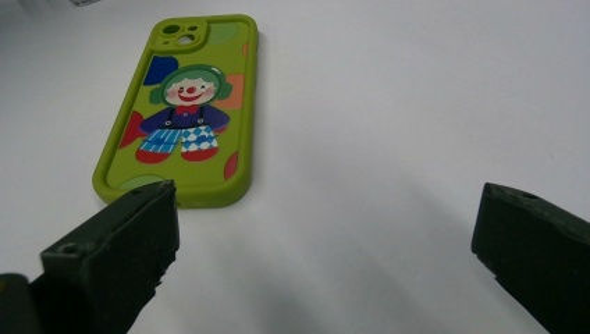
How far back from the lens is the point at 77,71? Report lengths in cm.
21.2 cm
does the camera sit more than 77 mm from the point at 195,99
yes
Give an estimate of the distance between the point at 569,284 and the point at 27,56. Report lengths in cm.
32.2 cm
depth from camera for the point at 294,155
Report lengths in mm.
164 mm
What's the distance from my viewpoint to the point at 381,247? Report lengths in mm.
133 mm
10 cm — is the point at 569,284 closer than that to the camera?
yes
